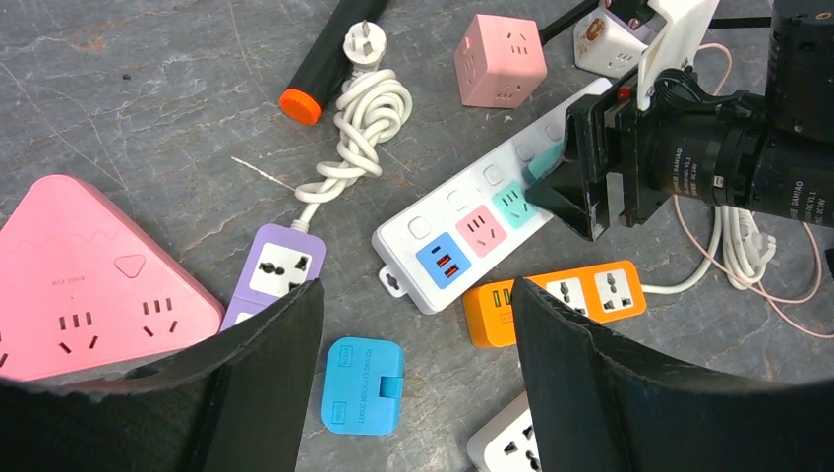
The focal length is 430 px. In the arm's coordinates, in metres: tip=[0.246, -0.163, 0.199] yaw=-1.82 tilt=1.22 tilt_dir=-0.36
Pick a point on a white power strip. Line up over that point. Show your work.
White power strip: at (452, 235)
Where the gripper would land: (352, 337)
Offset right in the picture ≈ 0.073 m
Offset up in the picture ≈ 0.078 m
Picture right, in the arm's axes = (cos(yaw), sin(yaw)) = (cos(-1.82), sin(-1.82)) = (-0.247, -0.969)
Picture up, in the arm's axes = (-sin(yaw), cos(yaw)) = (0.969, -0.247)
Move = offset right × picture right + offset up × picture up = 0.073 × (-0.247, -0.969) + 0.078 × (0.969, -0.247) = (0.058, -0.090) m
Goal = tip + move = (0.246, -0.163) + (0.058, -0.090) = (0.304, -0.253) m
Length of the move = √(0.058² + (-0.090)²) = 0.107 m
Lined up to begin with (within 0.02 m)? 0.107 ≥ 0.02, so no
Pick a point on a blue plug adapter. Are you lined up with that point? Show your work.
Blue plug adapter: at (366, 361)
Where the gripper would land: (352, 337)
Offset right in the picture ≈ 0.011 m
Offset up in the picture ≈ -0.017 m
Picture right, in the arm's axes = (cos(yaw), sin(yaw)) = (cos(-1.82), sin(-1.82)) = (-0.247, -0.969)
Picture up, in the arm's axes = (-sin(yaw), cos(yaw)) = (0.969, -0.247)
Move = offset right × picture right + offset up × picture up = 0.011 × (-0.247, -0.969) + (-0.017) × (0.969, -0.247) = (-0.019, -0.006) m
Goal = tip + move = (0.246, -0.163) + (-0.019, -0.006) = (0.227, -0.169) m
Length of the move = √((-0.019)² + (-0.006)²) = 0.01992 m
Lined up (within 0.02 m)? 0.01992 < 0.02, so yes
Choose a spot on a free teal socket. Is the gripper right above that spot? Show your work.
Free teal socket: at (516, 210)
Where the gripper would land: (352, 337)
Offset right in the picture ≈ 0.130 m
Offset up in the picture ≈ 0.105 m
Picture right, in the arm's axes = (cos(yaw), sin(yaw)) = (cos(-1.82), sin(-1.82)) = (-0.247, -0.969)
Picture up, in the arm's axes = (-sin(yaw), cos(yaw)) = (0.969, -0.247)
Move = offset right × picture right + offset up × picture up = 0.130 × (-0.247, -0.969) + 0.105 × (0.969, -0.247) = (0.070, -0.152) m
Goal = tip + move = (0.246, -0.163) + (0.070, -0.152) = (0.316, -0.315) m
Length of the move = √(0.070² + (-0.152)²) = 0.167 m
Lined up (within 0.02 m)? 0.167 ≥ 0.02, so no
